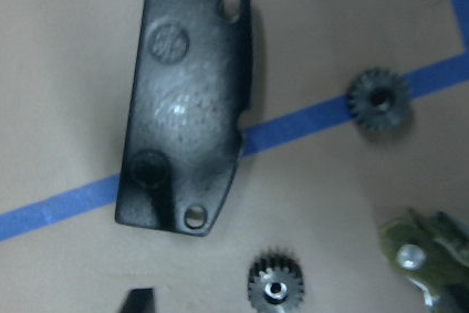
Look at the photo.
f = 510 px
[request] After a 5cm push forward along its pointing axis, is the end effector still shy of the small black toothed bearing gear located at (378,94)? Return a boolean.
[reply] False
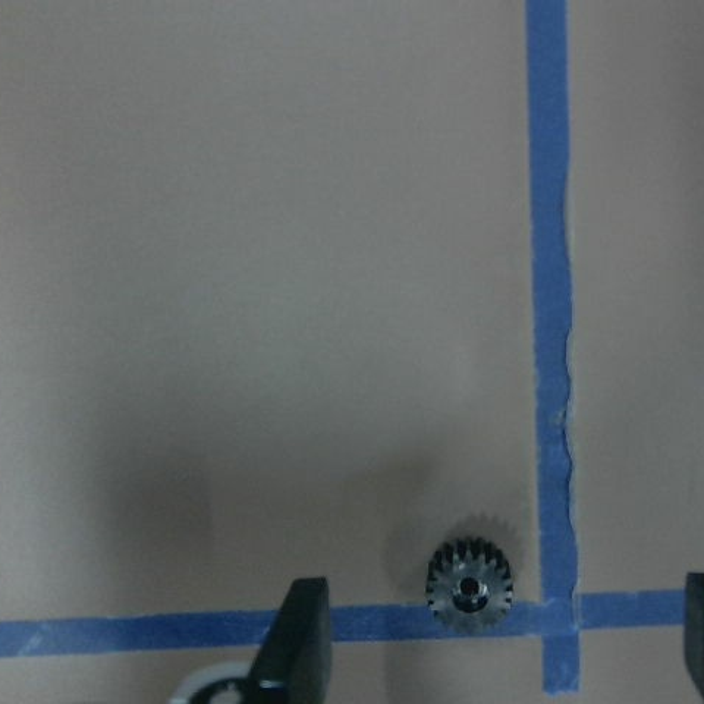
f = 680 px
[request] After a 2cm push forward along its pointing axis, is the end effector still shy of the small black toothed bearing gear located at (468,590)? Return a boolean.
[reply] False
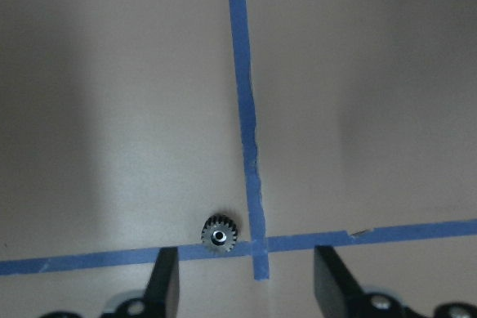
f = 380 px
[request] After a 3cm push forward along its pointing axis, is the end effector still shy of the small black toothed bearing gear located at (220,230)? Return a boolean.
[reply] True
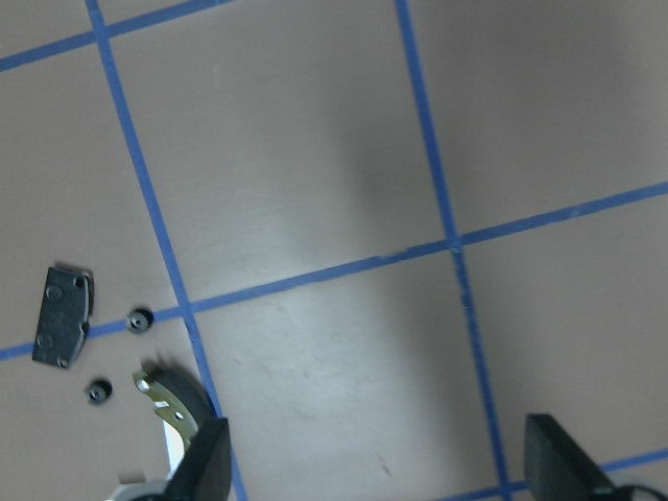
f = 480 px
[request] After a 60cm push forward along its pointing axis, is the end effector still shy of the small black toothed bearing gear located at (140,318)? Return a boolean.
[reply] False
